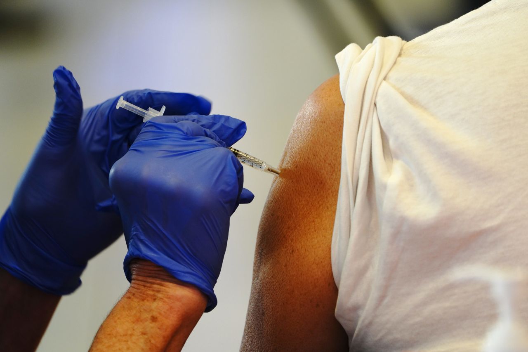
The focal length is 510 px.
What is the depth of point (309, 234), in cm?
28.8
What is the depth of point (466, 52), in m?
0.26
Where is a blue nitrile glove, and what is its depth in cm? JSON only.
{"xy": [181, 195], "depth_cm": 28.5}
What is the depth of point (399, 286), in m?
0.25
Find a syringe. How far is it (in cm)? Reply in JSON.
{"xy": [237, 152], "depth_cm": 34.8}
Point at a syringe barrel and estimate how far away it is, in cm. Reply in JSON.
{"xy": [254, 161], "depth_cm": 33.7}
